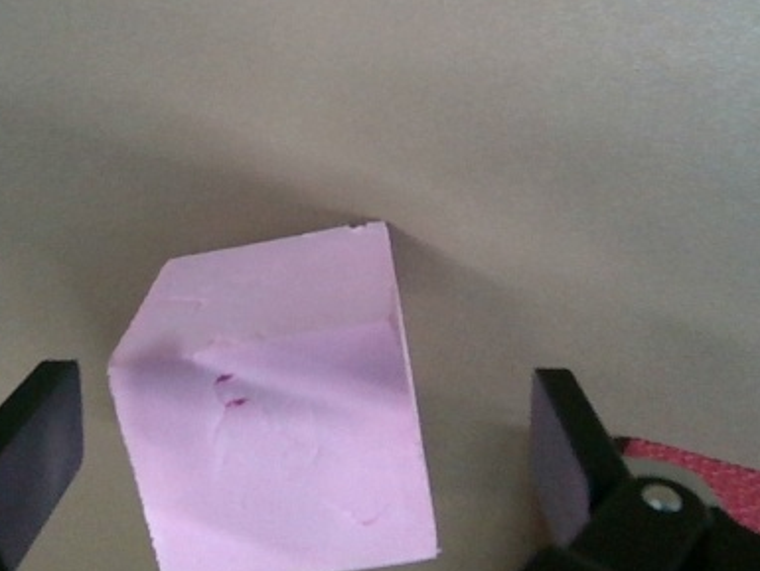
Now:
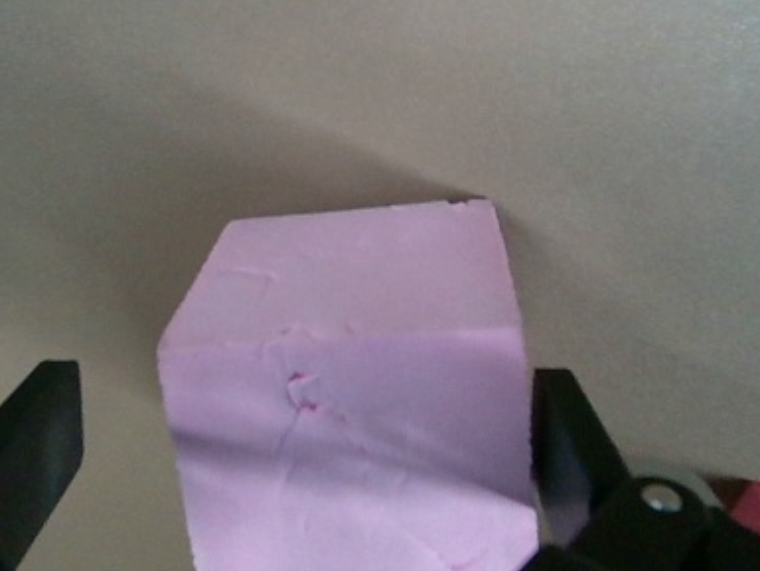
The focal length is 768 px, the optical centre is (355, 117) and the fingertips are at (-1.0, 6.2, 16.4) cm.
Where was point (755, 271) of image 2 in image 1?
[614, 258]
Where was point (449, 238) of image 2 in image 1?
[348, 256]
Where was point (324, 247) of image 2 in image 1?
[245, 273]
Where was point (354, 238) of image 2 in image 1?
[269, 263]
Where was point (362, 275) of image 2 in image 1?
[272, 289]
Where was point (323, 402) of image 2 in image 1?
[246, 397]
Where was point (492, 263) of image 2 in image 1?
[377, 272]
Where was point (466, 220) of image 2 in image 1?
[363, 240]
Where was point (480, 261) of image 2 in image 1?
[368, 271]
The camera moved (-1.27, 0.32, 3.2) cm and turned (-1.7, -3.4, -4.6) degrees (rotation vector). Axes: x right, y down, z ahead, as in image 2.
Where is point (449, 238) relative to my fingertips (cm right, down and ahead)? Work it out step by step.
Match in image 1: (348, 256)
Lens distortion: small
Corrected for the turn = (348, 256) rotated by (1.7, 3.4, 4.6) degrees = (383, 234)
Parallax in x = 383 − 449 = -66 px
Pixels from centre = 383 − 355 = 28 px
Depth = (focal length × move right − pixels from centre × move ahead) / parallax = (768 × (-1.27) − 28 × 3.2) / (-66) = (-975.36 − 89.6) / (-66) = -1064.96 / (-66) = 16.1 cm
Right of the camera = (x − centre x) × depth / focal length = (449 − 355) × 16.1 / 768 = 2.0 cm
Down from the camera = (y − centre y) × depth / focal length = (238 − 117) × 16.1 / 768 = 2.5 cm
Offset = (right, down, depth) − fingertips = (2.0, 2.5, 16.1) − (-1.0, 6.2, 16.4) = (3.0, -3.7, -0.3) cm
Between the fingers? no
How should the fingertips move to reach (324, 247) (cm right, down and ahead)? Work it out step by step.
Match in image 1: (245, 273)
Lens distortion: small
Corrected for the turn = (245, 273) rotated by (1.7, 3.4, 4.6) degrees = (281, 241)
Parallax in x = 281 − 324 = -43 px
Pixels from centre = 281 − 355 = -74 px
Depth = (focal length × move right − pixels from centre × move ahead) / parallax = (768 × (-1.27) − (-74) × 3.2) / (-43) = (-975.36 − (-236.8)) / (-43) = -738.56 / (-43) = 17.2 cm
Right of the camera = (x − centre x) × depth / focal length = (324 − 355) × 17.2 / 768 = -0.7 cm
Down from the camera = (y − centre y) × depth / focal length = (247 − 117) × 17.2 / 768 = 2.9 cm
Offset = (right, down, depth) − fingertips = (-0.7, 2.9, 17.2) − (-1.0, 6.2, 16.4) = (0.3, -3.3, 0.8) cm
Between the fingers? no
